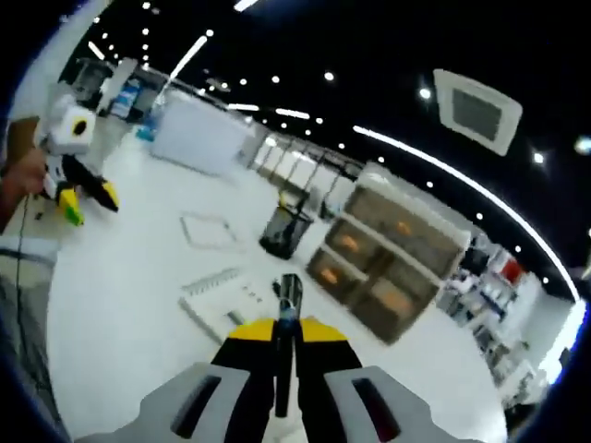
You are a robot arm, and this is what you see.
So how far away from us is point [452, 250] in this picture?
around 220 mm
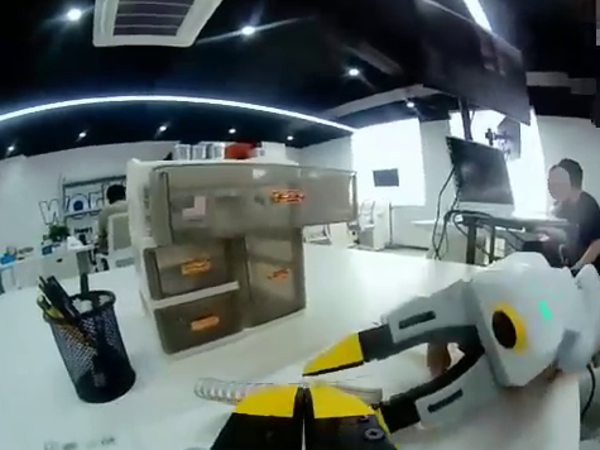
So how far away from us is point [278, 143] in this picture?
around 5890 mm
